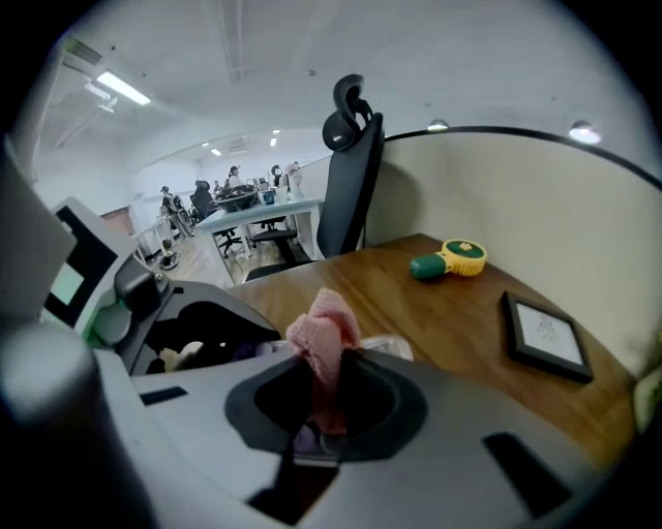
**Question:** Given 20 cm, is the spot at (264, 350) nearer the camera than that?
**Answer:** yes

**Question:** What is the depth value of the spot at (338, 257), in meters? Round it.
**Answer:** roughly 0.30 m

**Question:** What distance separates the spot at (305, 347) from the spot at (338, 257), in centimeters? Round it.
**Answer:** roughly 23 cm

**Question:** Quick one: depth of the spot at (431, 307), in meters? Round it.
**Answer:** roughly 0.18 m

